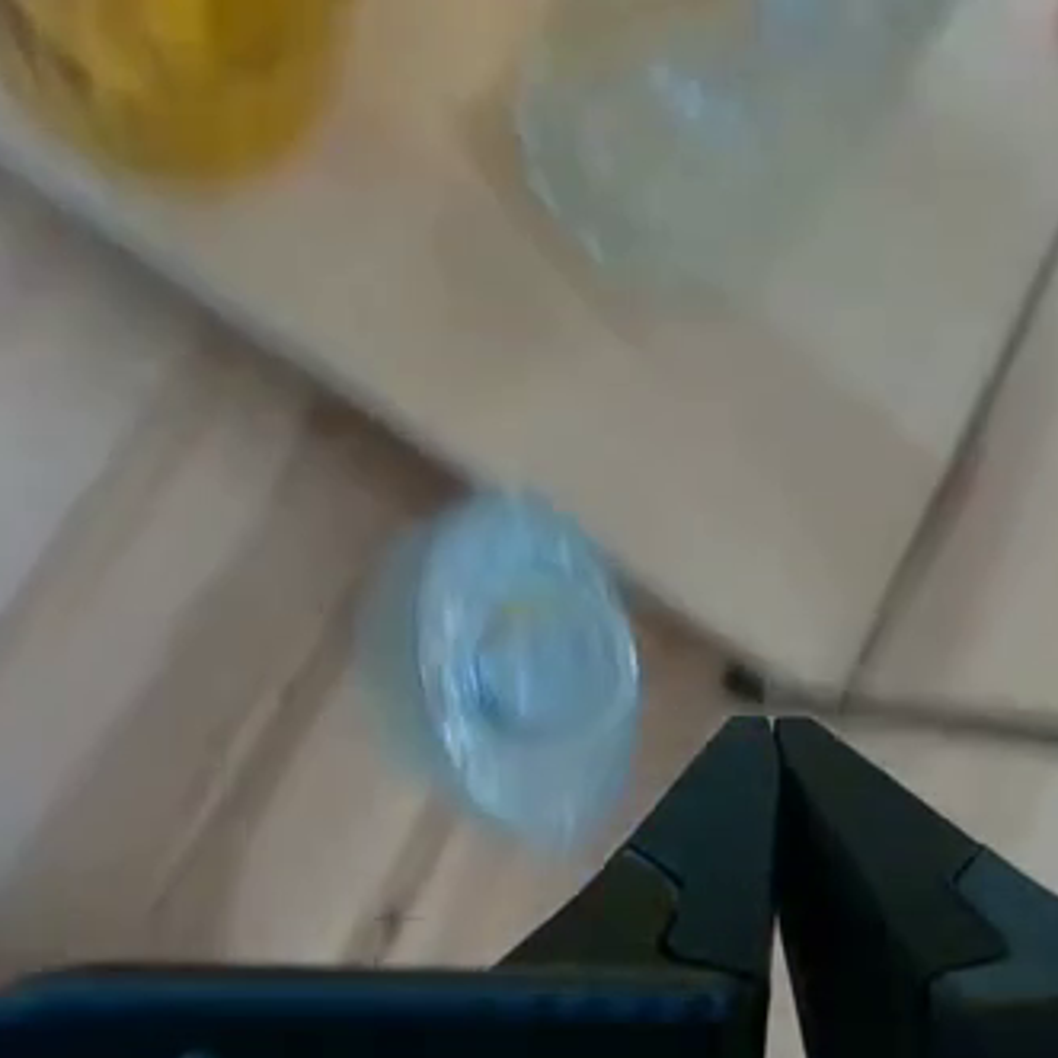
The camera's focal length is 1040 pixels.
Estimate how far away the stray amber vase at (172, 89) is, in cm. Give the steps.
Physical span ~ 5.8 cm
Endpoints: (14, 89), (327, 89)
Span in pixels = 327 - 14 = 313 px
Depth = focal length * physical span / span in pixels = 1040 * 5.8 / 313 = 19.3 cm
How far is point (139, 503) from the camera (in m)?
0.231
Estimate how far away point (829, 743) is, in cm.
9.8
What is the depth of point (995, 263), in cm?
28.5
